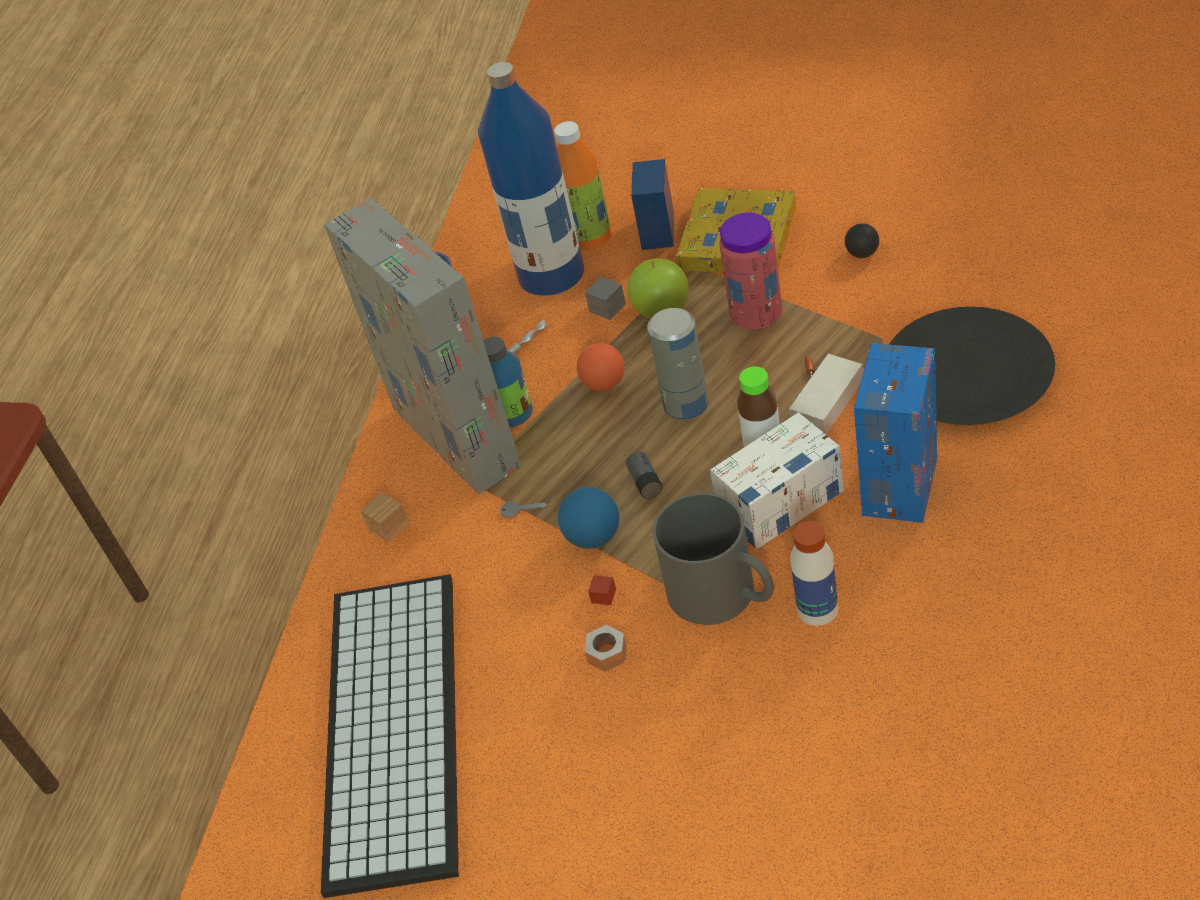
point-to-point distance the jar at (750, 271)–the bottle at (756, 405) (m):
0.21
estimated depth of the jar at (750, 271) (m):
1.85
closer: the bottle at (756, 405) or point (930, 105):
bottle at (756, 405)
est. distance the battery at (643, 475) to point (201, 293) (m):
1.84
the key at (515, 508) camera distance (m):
1.79
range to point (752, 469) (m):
1.67
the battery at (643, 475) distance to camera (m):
1.76
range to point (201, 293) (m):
3.33
